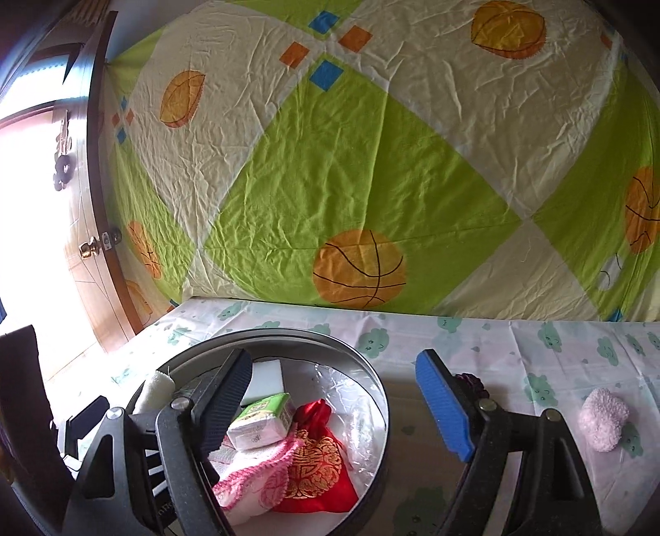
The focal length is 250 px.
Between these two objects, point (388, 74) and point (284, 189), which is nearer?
point (388, 74)

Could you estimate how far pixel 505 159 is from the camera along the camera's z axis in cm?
23.5

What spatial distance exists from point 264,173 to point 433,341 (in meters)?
0.350

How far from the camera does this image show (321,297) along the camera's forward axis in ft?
1.411

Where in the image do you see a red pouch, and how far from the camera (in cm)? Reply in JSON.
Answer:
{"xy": [318, 458], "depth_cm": 16.3}

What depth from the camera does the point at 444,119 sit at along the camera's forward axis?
0.239 metres

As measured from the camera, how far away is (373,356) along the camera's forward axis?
13.05 inches

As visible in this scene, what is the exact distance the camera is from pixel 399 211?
0.312 meters

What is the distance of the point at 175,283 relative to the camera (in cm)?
54.8

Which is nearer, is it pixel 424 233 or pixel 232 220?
pixel 424 233

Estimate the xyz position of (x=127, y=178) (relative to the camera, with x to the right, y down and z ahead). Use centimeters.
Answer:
(-51.7, -26.5, 43.9)

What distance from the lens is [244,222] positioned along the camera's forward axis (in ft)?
1.298

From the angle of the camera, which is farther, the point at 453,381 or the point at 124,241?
the point at 124,241

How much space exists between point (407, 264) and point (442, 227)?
75 millimetres

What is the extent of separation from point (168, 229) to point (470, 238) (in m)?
0.576

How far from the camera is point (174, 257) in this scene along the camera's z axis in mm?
496

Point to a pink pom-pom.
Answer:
(602, 419)

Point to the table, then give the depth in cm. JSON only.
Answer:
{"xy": [516, 351], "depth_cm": 27.7}

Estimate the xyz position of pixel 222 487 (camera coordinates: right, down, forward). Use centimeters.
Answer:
(-6.9, 12.6, 10.8)

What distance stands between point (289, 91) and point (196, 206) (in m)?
0.269
